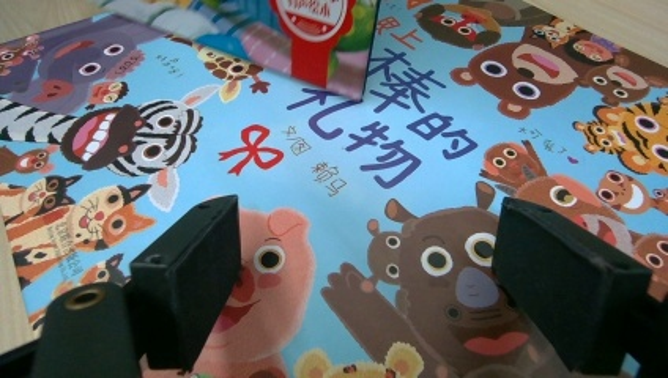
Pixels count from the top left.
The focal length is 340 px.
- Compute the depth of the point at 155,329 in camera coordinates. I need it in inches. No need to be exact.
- Approximately 2 inches
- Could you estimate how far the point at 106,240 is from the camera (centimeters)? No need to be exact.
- Approximately 11 centimeters
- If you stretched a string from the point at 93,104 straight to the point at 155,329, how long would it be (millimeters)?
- Approximately 126 millimeters
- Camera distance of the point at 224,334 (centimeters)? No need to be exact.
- Approximately 9 centimeters
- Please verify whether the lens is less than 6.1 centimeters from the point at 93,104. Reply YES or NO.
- NO
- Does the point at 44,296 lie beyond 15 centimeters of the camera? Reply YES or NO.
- NO
